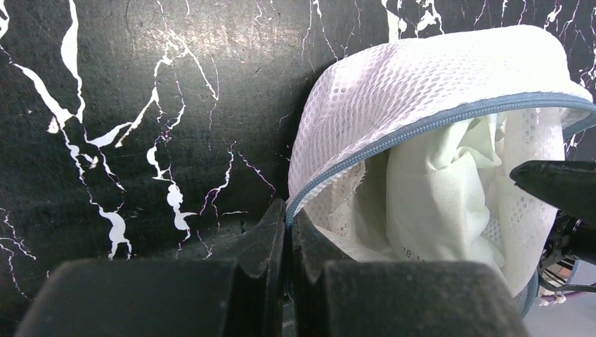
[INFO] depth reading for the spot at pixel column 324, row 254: 0.083 metres
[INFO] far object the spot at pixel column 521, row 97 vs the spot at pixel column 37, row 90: The spot at pixel column 37, row 90
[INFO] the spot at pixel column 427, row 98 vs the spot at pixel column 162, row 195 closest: The spot at pixel column 427, row 98
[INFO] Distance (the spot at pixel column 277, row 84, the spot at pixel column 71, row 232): 0.139 metres
